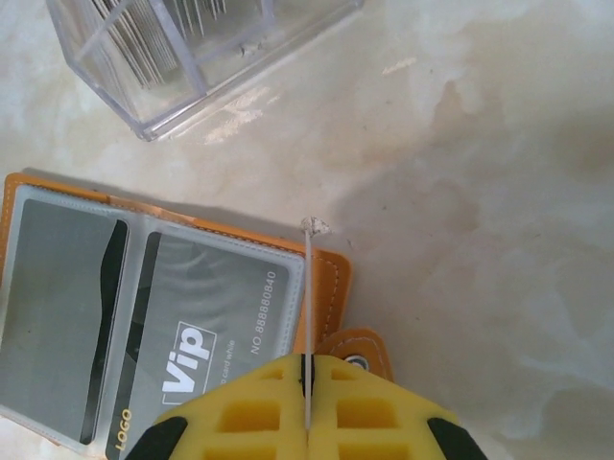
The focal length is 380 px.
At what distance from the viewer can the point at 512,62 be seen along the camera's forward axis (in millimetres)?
107

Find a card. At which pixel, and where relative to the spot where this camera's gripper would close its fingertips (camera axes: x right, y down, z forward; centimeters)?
(225, 311), offset (-2.7, -1.0, 2.7)

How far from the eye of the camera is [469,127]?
111 millimetres

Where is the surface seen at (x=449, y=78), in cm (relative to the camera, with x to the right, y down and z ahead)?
(4.3, -4.7, 11.3)

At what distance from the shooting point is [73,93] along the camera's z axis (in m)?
0.161

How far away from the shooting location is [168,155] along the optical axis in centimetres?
14.4

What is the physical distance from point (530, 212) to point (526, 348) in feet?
0.126

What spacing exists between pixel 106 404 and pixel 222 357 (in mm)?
55

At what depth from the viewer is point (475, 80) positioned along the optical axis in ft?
0.362

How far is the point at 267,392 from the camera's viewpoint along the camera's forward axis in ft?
0.237

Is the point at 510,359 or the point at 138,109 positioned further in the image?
the point at 138,109

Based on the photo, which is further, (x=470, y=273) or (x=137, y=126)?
(x=137, y=126)

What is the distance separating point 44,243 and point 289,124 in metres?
0.110

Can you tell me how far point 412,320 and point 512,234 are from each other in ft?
0.126

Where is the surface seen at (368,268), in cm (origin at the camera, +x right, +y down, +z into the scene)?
(1.9, 1.1, 11.9)

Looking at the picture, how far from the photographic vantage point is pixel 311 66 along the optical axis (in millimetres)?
127

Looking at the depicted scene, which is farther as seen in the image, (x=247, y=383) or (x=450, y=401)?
(x=450, y=401)

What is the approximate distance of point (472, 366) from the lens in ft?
0.359
